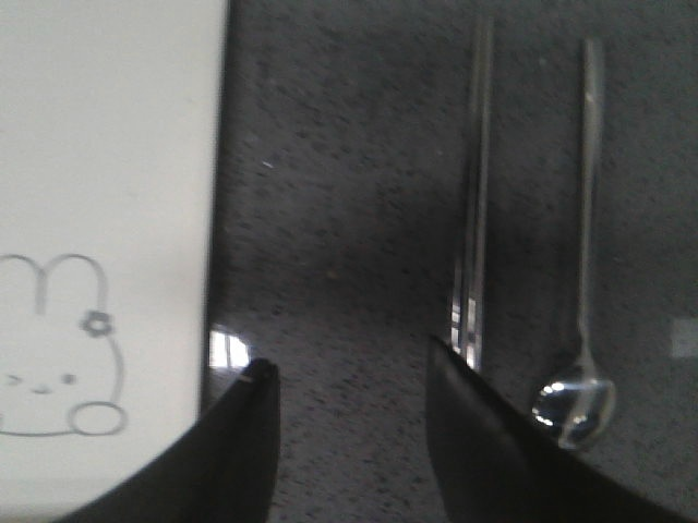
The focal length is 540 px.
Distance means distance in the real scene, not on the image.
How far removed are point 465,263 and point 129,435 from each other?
152 millimetres

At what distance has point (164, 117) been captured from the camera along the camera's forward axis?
0.209 meters

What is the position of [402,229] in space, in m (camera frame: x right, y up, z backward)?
(0.024, 0.008, -0.223)

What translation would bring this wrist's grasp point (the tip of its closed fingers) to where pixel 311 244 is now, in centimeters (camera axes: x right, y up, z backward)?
(-1.7, 3.4, -10.2)

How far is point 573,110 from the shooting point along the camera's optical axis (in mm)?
229

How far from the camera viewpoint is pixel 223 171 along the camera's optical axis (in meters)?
0.213

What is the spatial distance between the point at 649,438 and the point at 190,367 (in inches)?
7.93

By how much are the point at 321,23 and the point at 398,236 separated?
0.091 m

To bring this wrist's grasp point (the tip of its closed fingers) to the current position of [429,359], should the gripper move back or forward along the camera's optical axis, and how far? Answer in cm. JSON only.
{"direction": "forward", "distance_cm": 9.5}

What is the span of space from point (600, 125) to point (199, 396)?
200mm

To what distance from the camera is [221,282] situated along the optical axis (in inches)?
8.46

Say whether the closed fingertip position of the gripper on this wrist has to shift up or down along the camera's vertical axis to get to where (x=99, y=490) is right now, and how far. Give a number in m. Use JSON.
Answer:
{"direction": "down", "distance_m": 0.063}

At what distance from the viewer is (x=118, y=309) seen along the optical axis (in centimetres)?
21.0

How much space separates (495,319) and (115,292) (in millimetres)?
155

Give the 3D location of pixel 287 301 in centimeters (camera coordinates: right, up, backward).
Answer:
(-2.4, -2.1, -21.8)

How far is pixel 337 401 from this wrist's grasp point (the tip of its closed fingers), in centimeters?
11.1

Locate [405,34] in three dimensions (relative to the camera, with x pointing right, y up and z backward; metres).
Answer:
(0.024, 0.088, -0.220)

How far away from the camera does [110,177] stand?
0.681 feet

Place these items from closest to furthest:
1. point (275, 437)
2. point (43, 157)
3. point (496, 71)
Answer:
point (275, 437) < point (43, 157) < point (496, 71)

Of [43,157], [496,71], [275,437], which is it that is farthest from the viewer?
[496,71]

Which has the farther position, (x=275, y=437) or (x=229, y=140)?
(x=229, y=140)

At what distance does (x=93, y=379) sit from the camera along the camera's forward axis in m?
0.210

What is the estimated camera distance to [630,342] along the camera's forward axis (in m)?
0.237

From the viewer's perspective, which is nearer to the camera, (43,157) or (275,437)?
(275,437)

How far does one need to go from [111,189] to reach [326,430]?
12.9 cm

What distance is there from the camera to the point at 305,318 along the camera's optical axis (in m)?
0.220

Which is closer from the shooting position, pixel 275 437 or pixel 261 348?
pixel 275 437
